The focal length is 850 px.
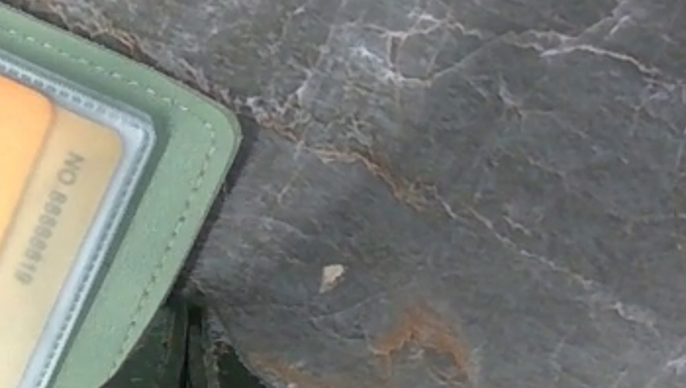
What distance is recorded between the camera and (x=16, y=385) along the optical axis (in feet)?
0.468

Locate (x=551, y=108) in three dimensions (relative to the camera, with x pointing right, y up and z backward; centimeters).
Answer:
(3.3, 1.4, -14.5)

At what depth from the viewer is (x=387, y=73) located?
14.0 centimetres

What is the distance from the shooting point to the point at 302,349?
15.4 cm

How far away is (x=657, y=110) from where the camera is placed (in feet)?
0.482

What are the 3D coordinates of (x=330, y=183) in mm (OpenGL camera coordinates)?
(-3, 2, -145)

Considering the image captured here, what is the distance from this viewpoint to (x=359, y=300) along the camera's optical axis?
15.2cm

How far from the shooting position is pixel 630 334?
0.523ft

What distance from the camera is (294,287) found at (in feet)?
0.492

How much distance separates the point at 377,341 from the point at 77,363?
2.12 inches

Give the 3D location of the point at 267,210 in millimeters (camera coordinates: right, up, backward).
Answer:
(-13, -3, -145)

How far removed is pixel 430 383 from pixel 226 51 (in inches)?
2.78

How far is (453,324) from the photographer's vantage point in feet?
0.509

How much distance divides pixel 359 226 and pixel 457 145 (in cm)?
2.1

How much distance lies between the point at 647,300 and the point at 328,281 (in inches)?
2.18

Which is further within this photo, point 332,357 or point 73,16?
point 332,357

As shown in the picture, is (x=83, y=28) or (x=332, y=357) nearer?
(x=83, y=28)

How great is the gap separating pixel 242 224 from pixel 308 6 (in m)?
0.038

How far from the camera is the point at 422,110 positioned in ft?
0.467
